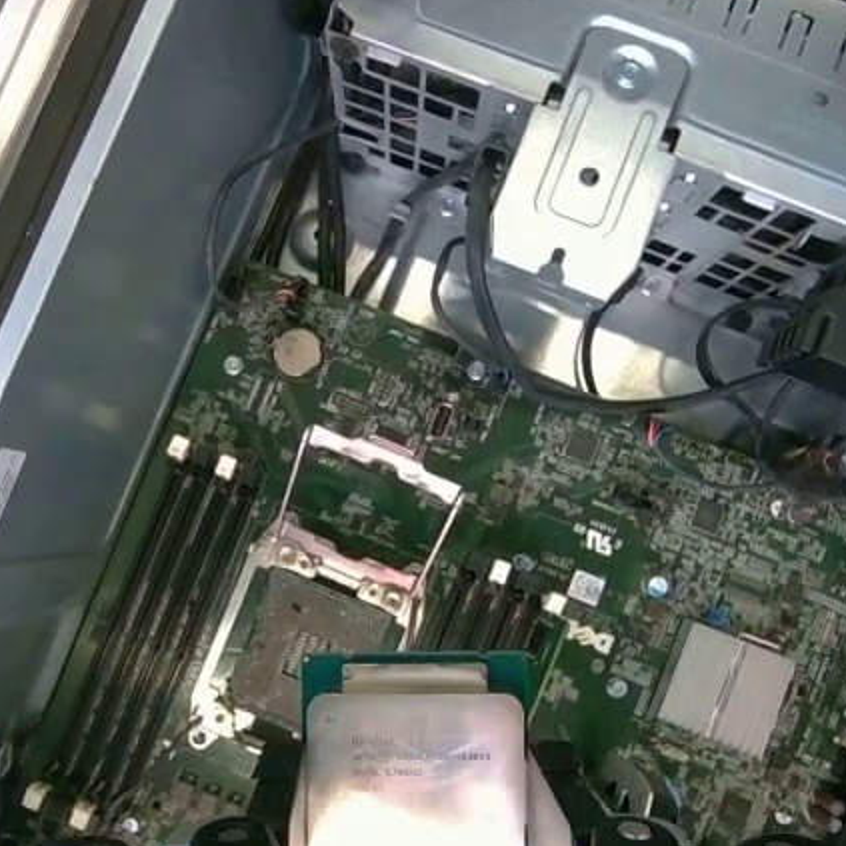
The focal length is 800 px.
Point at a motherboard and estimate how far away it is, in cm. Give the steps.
Location: (695, 617)
Edges: (124, 525), (845, 813)
Apparent size = √((845 − 124)² + (813 − 525)²) = 776 px
Actual size ≈ 30.9 cm
Depth = focal length × actual size ÷ apparent size = 800 × 30.9 ÷ 776 = 31.9 cm
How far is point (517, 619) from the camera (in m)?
0.317
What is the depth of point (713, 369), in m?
0.312
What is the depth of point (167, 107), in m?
0.213
